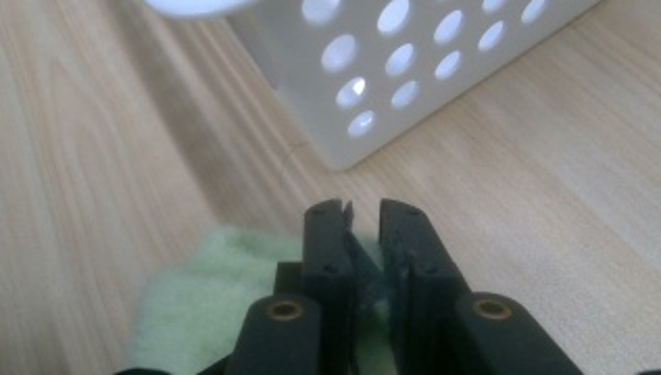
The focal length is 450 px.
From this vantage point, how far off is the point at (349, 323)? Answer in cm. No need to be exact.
Close to 8cm.
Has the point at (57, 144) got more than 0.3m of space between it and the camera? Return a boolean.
False
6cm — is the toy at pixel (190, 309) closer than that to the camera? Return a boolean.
False
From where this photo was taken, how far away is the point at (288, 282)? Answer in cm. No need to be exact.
Its depth is about 8cm.
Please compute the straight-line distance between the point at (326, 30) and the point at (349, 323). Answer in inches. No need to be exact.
Roughly 2in in a straight line.
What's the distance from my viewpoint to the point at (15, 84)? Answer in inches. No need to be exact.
I'd estimate 8in.
